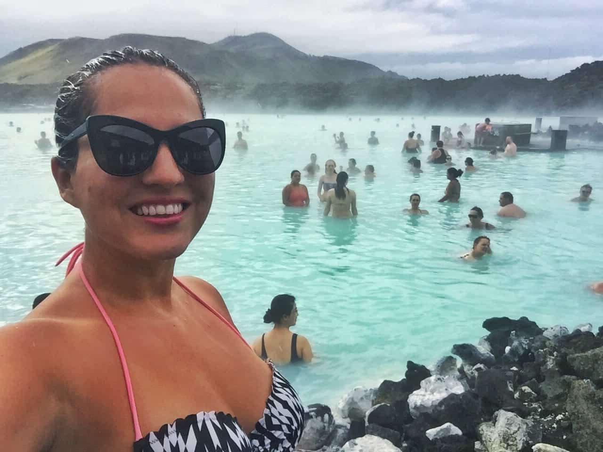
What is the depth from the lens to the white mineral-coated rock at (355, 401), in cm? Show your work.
Opposite edges: (339, 404), (373, 404)
True size across the view ≈ 25.0 cm
Apparent size = 373 - 339 = 34 px
Focal length ≈ 550 px
Depth = focal length * true size / apparent size = 550 * 25.0 / 34 = 404.4 cm
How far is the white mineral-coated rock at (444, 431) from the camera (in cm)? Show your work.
Opposite edges: (425, 435), (460, 429)
True size across the view ≈ 21.8 cm
Apparent size = sqrt((460 - 425)^2 + (435 - 429)^2) = 36 px
Depth = focal length * true size / apparent size = 550 * 21.8 / 36 = 333.1 cm
